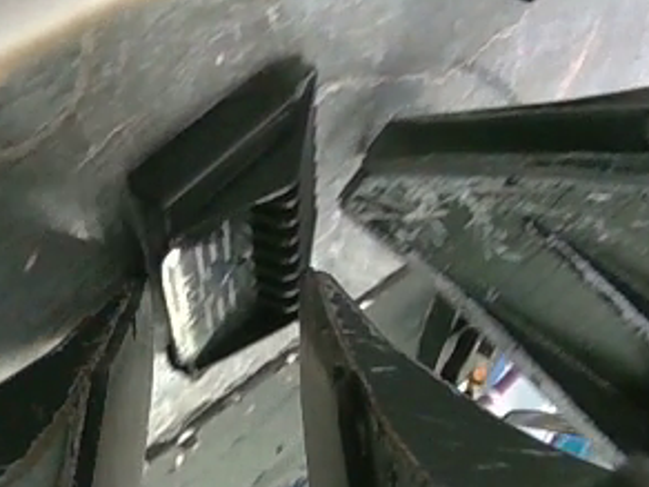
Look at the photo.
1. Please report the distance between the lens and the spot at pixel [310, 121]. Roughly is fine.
Somewhere near 15cm.
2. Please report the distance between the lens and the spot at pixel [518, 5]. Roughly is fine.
Somewhere near 24cm.
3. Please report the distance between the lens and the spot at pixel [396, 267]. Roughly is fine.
Somewhere near 26cm.
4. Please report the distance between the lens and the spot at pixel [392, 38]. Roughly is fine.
Somewhere near 19cm.
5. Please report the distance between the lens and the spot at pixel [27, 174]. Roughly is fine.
Somewhere near 11cm.
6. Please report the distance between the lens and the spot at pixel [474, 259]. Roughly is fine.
Somewhere near 17cm.
